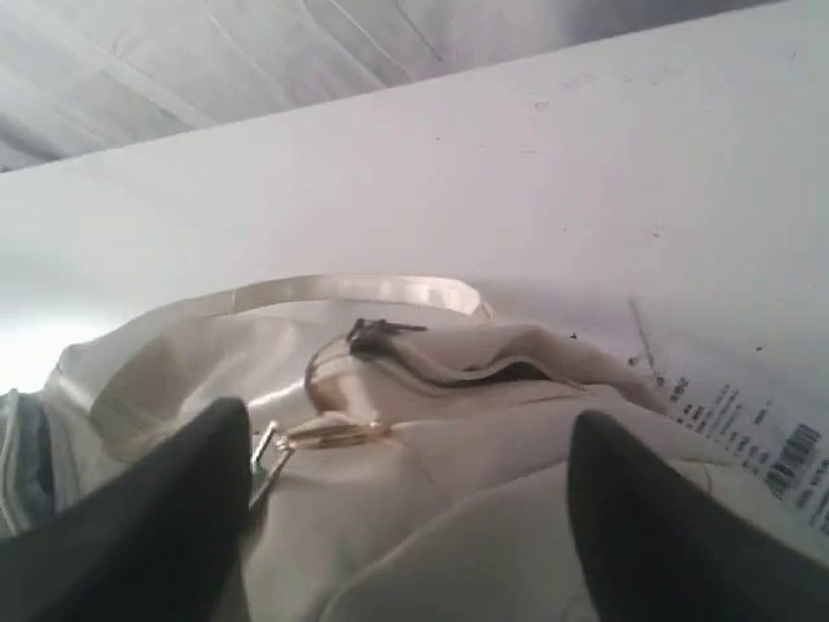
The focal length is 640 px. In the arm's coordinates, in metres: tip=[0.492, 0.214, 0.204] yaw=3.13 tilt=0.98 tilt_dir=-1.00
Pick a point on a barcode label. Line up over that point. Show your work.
Barcode label: at (786, 469)
Going straight down, the gripper lands at: (707, 513)
Error right in the picture ~ 0.032 m
Error up in the picture ~ 0.015 m
Picture right, in the arm's axes = (cos(yaw), sin(yaw)) = (cos(3.13), sin(3.13)) = (-1.000, 0.012)
Picture up, in the arm's axes = (-sin(yaw), cos(yaw)) = (-0.012, -1.000)
Move = error right * picture right + error up * picture up = 0.032 * (-1.000, 0.012) + 0.015 * (-0.012, -1.000) = (-0.032, -0.015) m
Goal = tip + move = (0.492, 0.214) + (-0.032, -0.015) = (0.460, 0.199) m
Distance to move = sqrt((-0.032)**2 + (-0.015)**2) = 0.035 m
Already lined up (within 0.02 m)? 0.035 >= 0.02, so no
